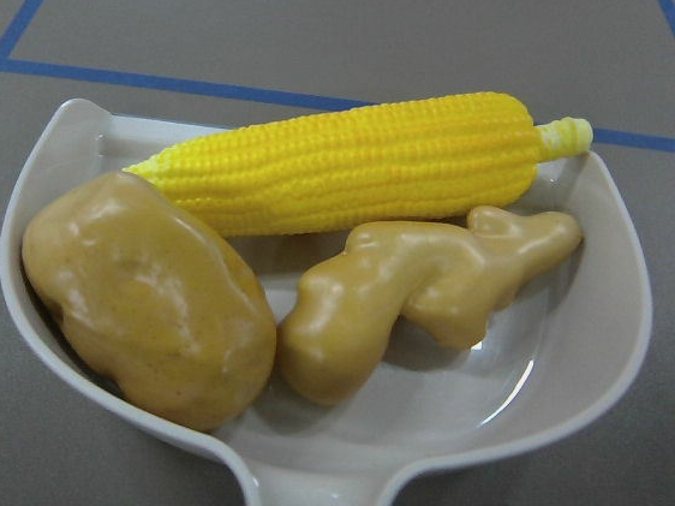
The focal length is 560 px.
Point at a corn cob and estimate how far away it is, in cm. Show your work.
Location: (432, 158)
Opposite edges: (353, 110), (367, 220)
Span in the image = √((367 - 353)² + (220 - 110)²) = 111 px
Actual span ≈ 4.4 cm
Depth = focal length · actual span / span in the image = 560 · 4.4 / 111 = 22.2 cm
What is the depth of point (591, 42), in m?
0.338
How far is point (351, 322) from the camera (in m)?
0.191
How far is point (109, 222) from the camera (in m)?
0.165
